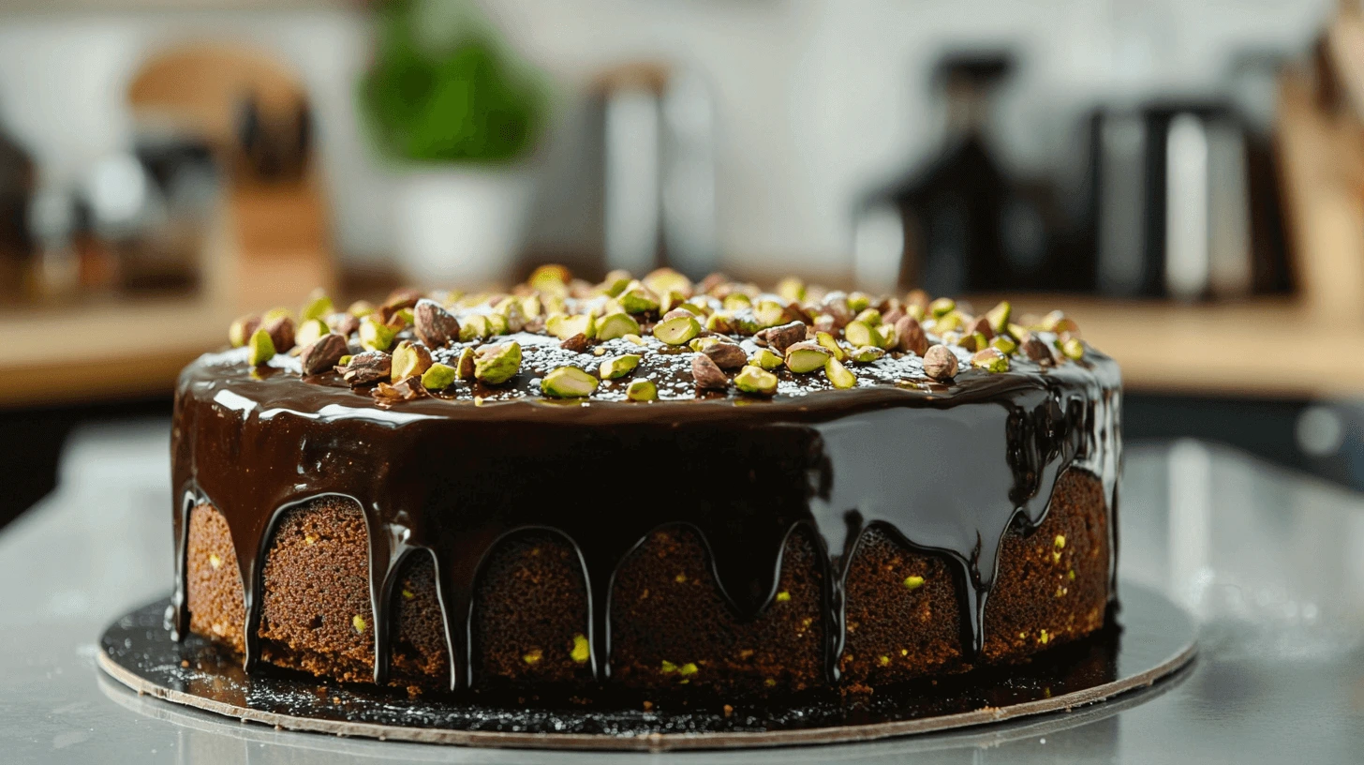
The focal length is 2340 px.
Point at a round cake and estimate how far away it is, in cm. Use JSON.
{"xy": [643, 486], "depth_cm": 57.0}
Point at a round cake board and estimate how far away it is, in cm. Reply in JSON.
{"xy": [655, 731], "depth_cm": 54.9}
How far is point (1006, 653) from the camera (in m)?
0.615
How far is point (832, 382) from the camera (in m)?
0.595
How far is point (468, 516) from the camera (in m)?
0.576
